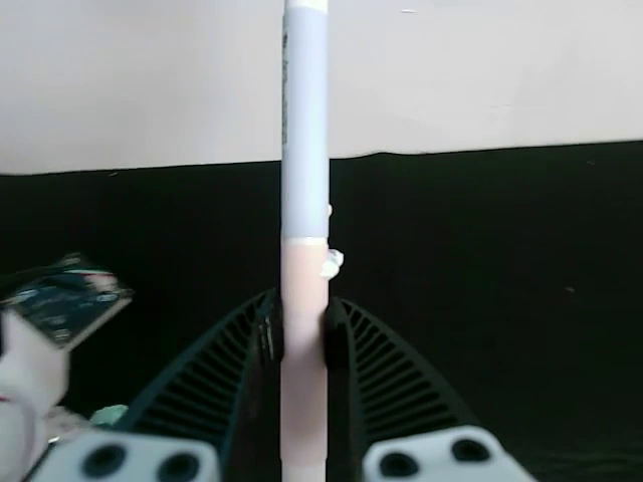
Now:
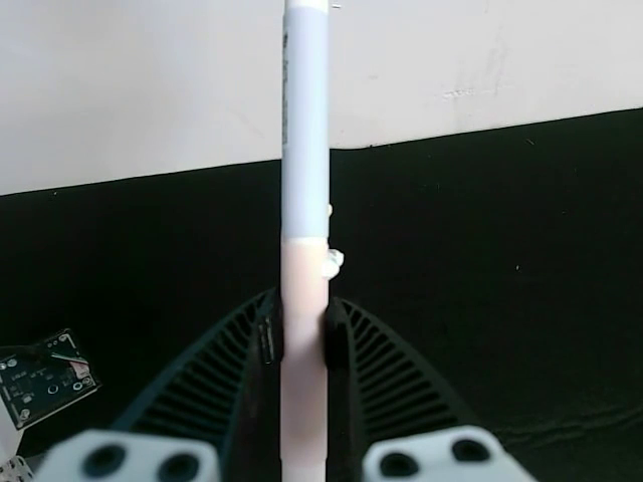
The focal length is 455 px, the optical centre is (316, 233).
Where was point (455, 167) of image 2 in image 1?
[508, 180]
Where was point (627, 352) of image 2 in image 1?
out of view
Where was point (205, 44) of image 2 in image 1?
[268, 40]
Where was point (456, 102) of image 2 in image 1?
[514, 114]
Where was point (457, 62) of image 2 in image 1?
[520, 73]
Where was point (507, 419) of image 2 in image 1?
[551, 445]
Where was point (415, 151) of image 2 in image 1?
[466, 161]
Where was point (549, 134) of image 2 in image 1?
[608, 153]
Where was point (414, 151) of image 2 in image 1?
[465, 160]
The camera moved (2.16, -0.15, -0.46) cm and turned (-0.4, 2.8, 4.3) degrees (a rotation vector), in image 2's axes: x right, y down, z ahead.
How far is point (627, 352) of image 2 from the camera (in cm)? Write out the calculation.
In image 1: out of view, so can't triangulate
Depth: about 37.1 cm
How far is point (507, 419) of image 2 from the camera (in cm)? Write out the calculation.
In image 1: (551, 445)
Lens distortion: small
Without the rotation = (551, 445) rotated by (0.4, -2.8, -4.3) degrees = (537, 419)
Shift in x = 537 - 507 = 30 px
Pixels from centre = 537 - 316 = 221 px
Depth = (focal length * move right - pixels from centre * move ahead) / shift = (455 * 2.16 - 221 * (-0.46)) / 30 = (982.8 - (-101.66)) / 30 = 1084.46 / 30 = 36.1 cm
